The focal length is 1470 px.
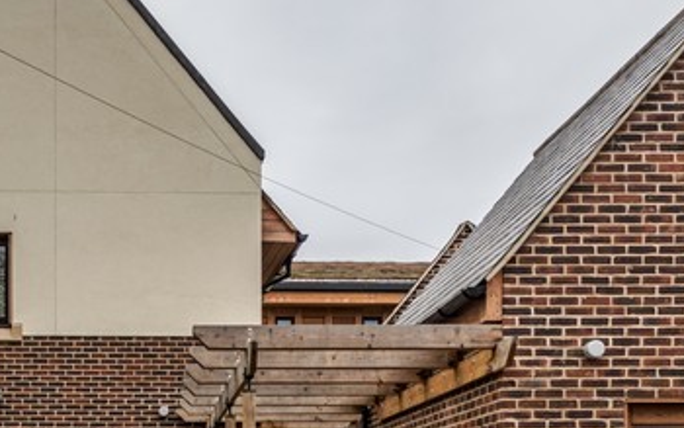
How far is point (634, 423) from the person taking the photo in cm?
1130

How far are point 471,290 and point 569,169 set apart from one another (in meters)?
1.31

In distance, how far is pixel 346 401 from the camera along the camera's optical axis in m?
16.2

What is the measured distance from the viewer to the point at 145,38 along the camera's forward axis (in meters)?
19.4

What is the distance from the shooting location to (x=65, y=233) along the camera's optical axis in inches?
752

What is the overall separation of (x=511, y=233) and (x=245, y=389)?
256cm

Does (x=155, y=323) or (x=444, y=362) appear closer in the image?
(x=444, y=362)

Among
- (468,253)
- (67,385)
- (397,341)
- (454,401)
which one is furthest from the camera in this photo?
(67,385)

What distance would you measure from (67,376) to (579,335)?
9558 mm

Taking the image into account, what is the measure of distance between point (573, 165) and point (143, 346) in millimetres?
8835

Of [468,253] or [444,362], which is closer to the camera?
[444,362]

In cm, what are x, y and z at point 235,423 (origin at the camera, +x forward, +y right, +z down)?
(1415, -103, 203)

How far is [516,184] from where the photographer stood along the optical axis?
16.7 meters

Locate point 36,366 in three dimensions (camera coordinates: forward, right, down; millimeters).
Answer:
(18981, -3985, 1986)

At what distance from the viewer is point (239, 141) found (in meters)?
19.4

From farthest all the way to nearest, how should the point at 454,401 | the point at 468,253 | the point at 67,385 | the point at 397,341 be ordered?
1. the point at 67,385
2. the point at 468,253
3. the point at 454,401
4. the point at 397,341

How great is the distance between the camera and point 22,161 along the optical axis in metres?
19.1

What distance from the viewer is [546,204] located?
1125 centimetres

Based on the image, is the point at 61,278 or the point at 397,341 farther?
the point at 61,278

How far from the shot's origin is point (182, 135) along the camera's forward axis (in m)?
19.3

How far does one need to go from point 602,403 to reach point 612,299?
0.80 meters

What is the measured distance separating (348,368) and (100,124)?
8280mm

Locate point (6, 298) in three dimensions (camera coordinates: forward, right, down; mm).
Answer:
(19103, -4388, 1101)
